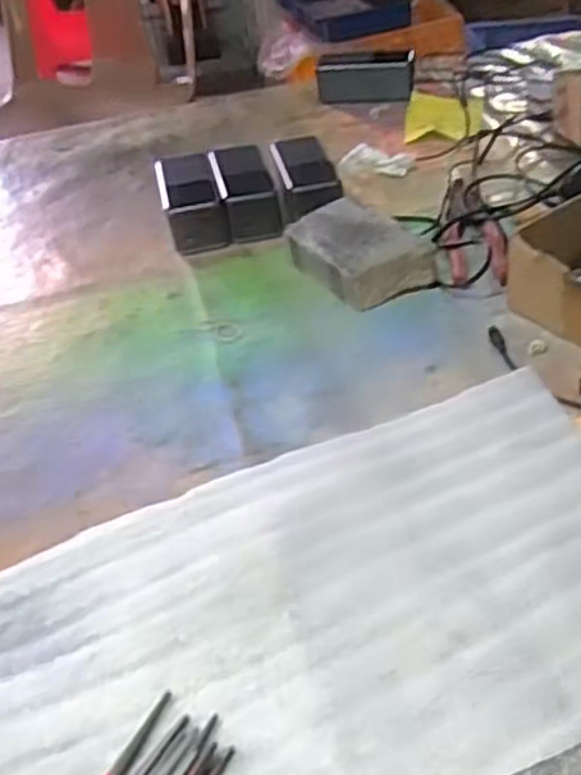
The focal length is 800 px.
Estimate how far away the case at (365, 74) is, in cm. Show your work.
Opposite edges: (316, 79), (414, 76)
Real size ≈ 13.2 cm
Size in the image = √((414 − 316)² + (79 − 76)²) = 98 px
Depth = focal length × real size ÷ size in the image = 800 × 13.2 ÷ 98 = 107.8 cm
